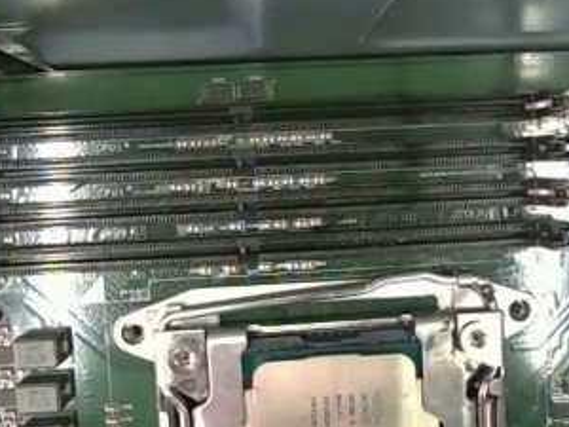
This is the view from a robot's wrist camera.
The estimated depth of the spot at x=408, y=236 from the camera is 0.183m.
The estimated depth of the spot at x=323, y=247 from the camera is 0.183m.
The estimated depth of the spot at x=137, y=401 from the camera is 0.185m.
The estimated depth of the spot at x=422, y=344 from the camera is 0.180m.
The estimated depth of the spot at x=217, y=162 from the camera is 0.181m.
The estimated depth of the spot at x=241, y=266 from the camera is 0.183m.
